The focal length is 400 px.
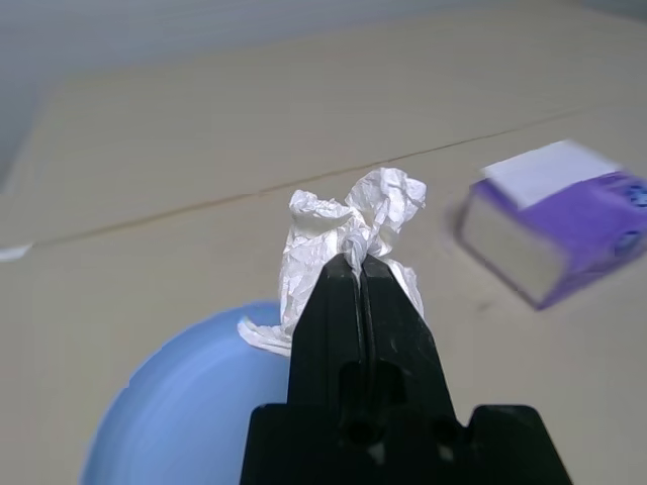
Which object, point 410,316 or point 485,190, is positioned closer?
point 410,316

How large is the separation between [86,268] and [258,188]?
0.617ft

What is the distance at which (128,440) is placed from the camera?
0.230 m

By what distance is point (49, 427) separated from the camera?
0.257 metres

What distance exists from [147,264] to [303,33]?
32.11 inches

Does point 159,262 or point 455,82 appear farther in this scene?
point 455,82

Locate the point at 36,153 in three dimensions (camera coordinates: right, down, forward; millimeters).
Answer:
(-407, -130, 560)

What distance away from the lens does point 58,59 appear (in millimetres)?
894

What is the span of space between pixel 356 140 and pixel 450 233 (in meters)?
0.203

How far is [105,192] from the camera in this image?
0.468 metres

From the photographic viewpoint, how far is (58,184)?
491 mm

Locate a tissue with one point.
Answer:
(348,233)

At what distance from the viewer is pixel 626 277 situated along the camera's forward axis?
0.313 m

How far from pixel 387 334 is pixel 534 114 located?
54.6 centimetres

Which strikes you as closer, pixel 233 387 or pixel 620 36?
pixel 233 387

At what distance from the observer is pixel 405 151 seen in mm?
484

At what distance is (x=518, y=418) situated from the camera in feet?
0.202

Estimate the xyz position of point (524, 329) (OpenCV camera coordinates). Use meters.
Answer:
(0.144, 0.062, 0.287)
